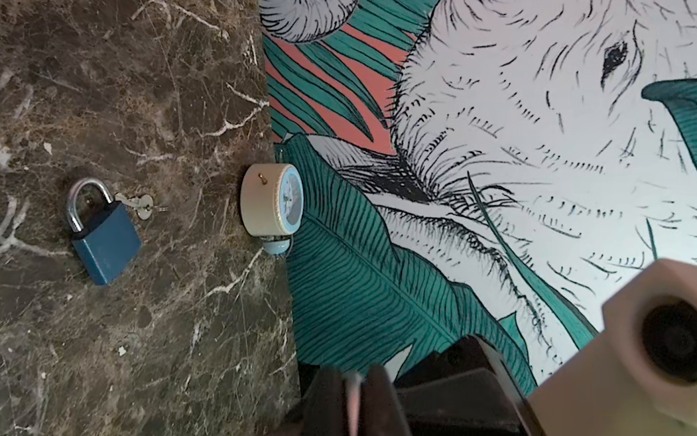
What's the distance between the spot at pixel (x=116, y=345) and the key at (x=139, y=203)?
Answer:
approximately 10.3 centimetres
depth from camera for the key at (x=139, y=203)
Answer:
approximately 38.3 centimetres
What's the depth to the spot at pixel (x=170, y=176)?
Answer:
approximately 42.3 centimetres
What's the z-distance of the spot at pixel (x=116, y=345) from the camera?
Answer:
approximately 36.5 centimetres
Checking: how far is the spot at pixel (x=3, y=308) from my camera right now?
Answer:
approximately 27.8 centimetres
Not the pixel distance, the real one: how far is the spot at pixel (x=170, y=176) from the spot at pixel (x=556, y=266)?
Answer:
approximately 52.5 centimetres
